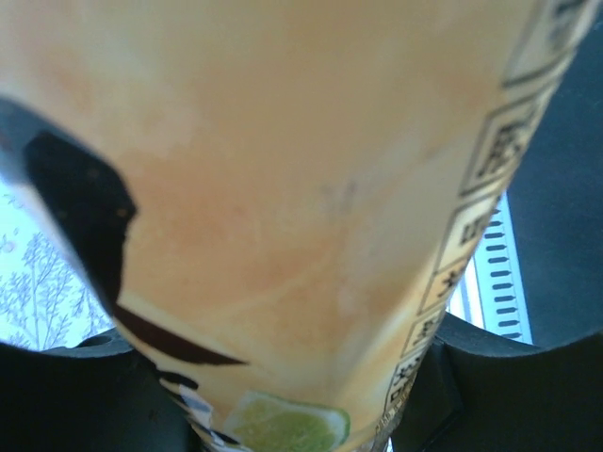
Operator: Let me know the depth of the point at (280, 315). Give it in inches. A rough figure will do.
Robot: 2
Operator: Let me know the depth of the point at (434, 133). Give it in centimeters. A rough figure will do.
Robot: 4
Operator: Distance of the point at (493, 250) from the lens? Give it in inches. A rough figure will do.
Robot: 13
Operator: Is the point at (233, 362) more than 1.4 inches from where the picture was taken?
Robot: yes
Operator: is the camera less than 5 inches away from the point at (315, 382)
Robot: yes
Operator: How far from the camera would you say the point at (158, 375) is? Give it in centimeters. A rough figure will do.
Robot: 7
